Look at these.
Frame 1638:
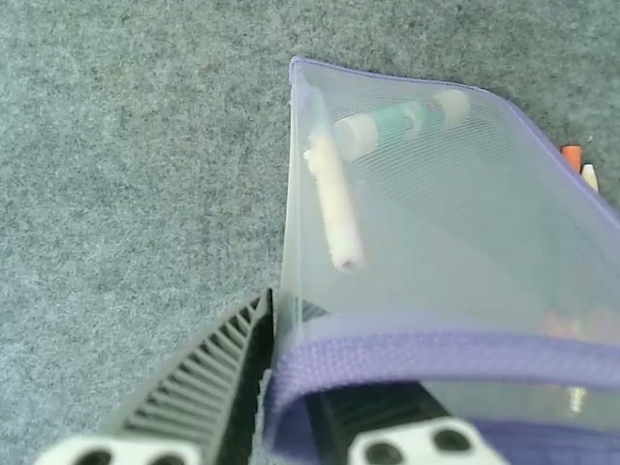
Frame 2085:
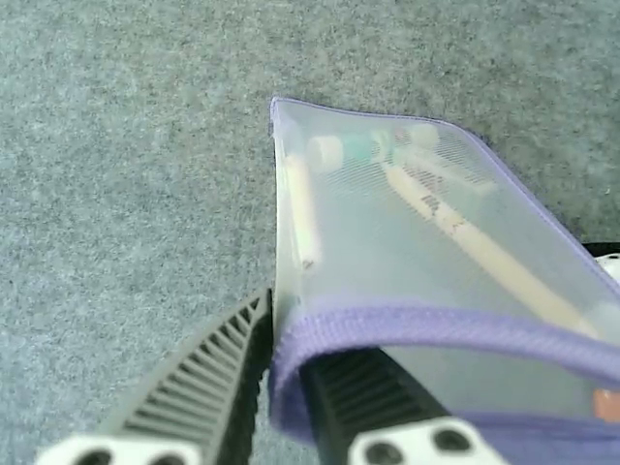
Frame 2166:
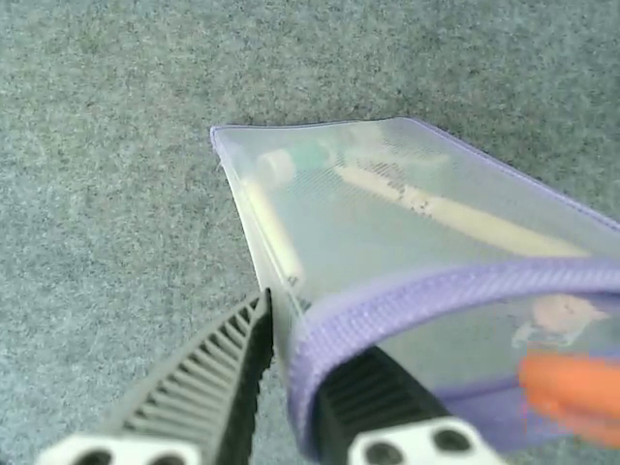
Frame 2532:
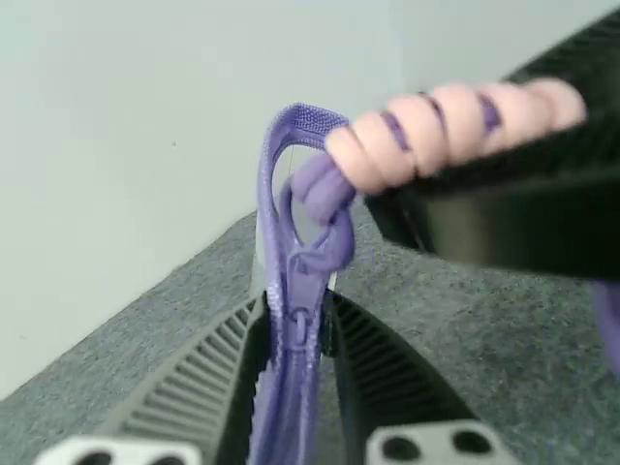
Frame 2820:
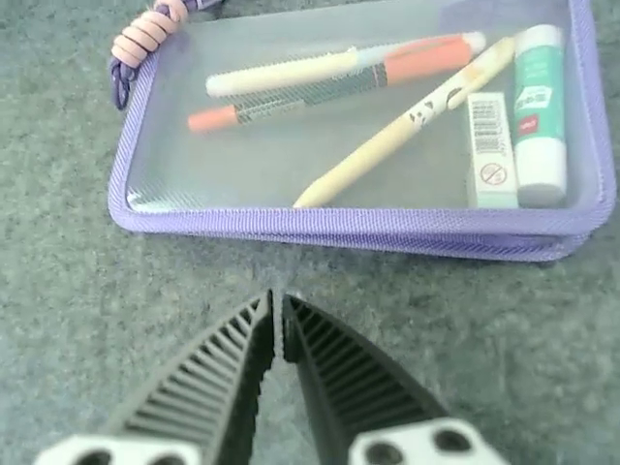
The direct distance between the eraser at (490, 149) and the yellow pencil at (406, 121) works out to 4.2 centimetres.
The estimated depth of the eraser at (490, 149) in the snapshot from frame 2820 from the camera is 18.4 centimetres.
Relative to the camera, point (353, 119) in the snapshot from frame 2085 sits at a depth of 28.3 centimetres.
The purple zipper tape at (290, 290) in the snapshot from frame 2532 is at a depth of 12.8 centimetres.
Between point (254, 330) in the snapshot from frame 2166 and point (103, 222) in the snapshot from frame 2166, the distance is 21.1 centimetres.
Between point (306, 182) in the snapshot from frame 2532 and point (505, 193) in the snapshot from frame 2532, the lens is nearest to point (505, 193) in the snapshot from frame 2532.
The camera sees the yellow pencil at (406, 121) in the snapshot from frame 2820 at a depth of 20.8 centimetres.
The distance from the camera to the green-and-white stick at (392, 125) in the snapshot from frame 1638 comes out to 20.0 centimetres.
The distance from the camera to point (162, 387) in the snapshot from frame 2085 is 9.1 centimetres.
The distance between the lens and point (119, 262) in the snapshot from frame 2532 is 48.9 centimetres.
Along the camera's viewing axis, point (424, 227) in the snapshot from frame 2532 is 8.6 centimetres out.
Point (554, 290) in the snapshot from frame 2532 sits 32.0 centimetres from the camera.
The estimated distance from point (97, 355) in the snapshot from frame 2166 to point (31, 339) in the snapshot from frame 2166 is 4.4 centimetres.
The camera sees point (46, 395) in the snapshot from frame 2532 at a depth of 41.4 centimetres.
